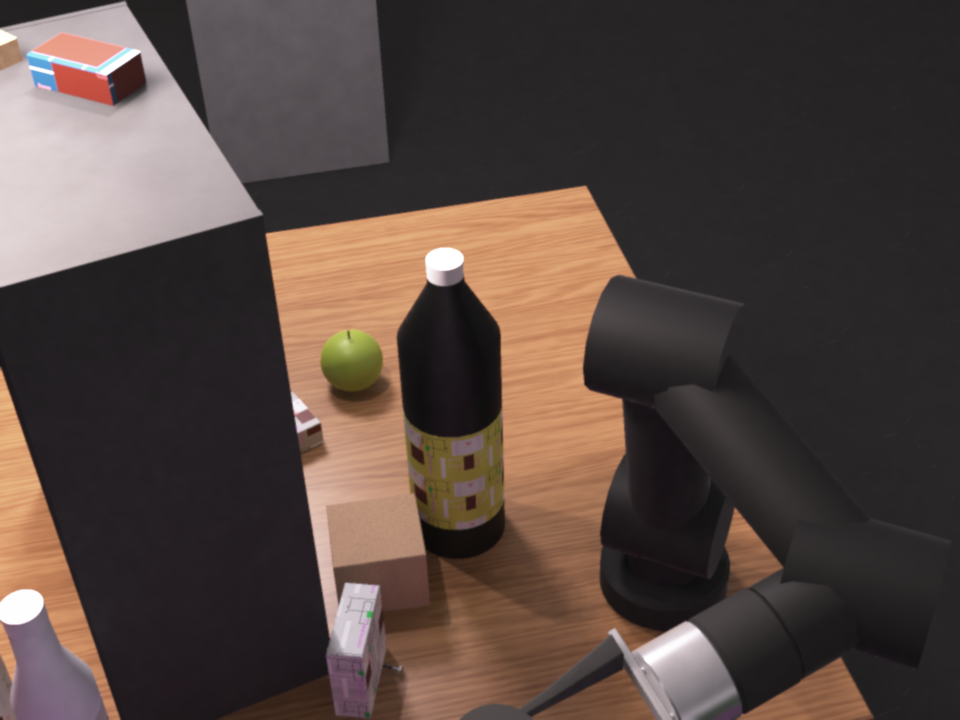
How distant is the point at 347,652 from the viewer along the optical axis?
105.4 centimetres

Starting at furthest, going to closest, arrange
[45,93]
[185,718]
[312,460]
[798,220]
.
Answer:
1. [798,220]
2. [312,460]
3. [185,718]
4. [45,93]

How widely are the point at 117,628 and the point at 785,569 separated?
0.49m

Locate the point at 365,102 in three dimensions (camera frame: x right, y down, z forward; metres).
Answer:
(-0.262, -0.589, 3.038)

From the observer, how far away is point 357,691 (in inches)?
42.55

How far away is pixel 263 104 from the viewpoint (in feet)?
9.79

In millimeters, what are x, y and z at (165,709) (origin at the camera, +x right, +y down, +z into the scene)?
(-254, 282, 1072)

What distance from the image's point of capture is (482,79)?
3.46 metres

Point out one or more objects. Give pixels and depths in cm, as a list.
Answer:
- bottle (453, 412): 111.8 cm

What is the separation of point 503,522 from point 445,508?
81 mm

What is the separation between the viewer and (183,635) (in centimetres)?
103.2

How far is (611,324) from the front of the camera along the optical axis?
93.3 cm

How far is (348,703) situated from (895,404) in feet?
5.36

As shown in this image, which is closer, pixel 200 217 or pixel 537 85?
pixel 200 217

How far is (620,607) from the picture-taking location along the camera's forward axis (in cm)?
116.8

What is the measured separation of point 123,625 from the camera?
99.6 centimetres

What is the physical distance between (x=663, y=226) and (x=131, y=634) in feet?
6.86

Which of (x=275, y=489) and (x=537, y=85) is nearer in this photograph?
(x=275, y=489)
